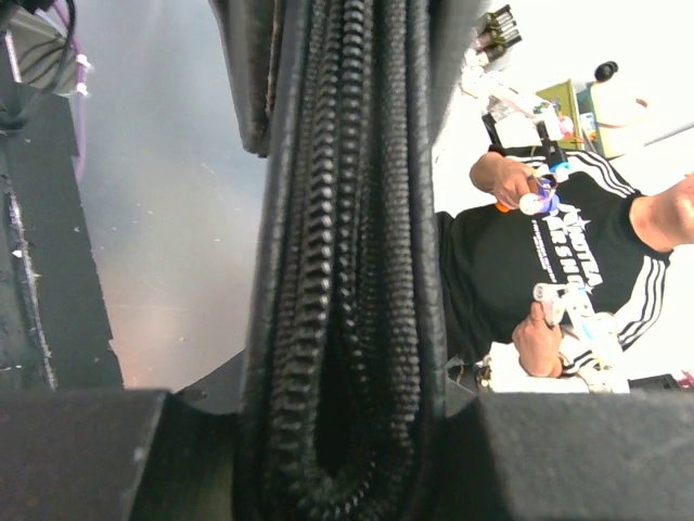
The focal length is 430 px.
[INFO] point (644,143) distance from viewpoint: 1762 mm
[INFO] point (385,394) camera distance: 65 mm
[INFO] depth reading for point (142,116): 489 mm
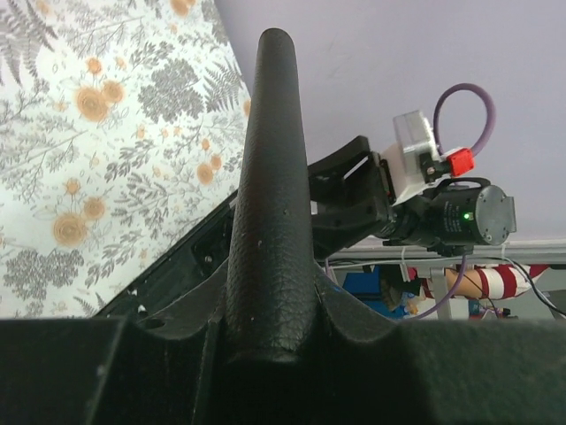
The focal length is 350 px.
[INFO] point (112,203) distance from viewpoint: 478 mm
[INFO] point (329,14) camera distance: 651 mm
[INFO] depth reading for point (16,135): 387 mm
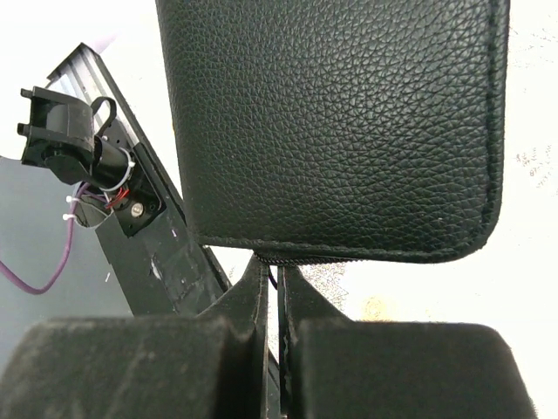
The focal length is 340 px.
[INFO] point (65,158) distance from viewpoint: 379 mm
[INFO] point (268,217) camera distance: 100 mm
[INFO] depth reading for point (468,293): 297 mm
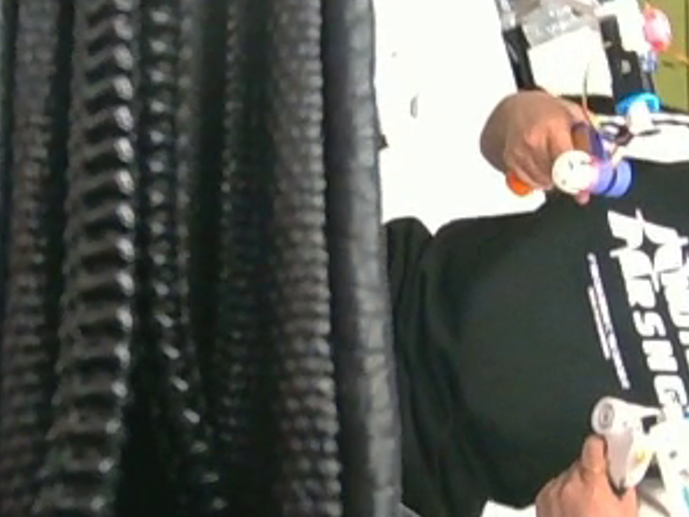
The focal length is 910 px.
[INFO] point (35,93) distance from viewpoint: 64 mm
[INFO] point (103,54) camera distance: 63 mm
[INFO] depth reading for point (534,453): 1082 mm
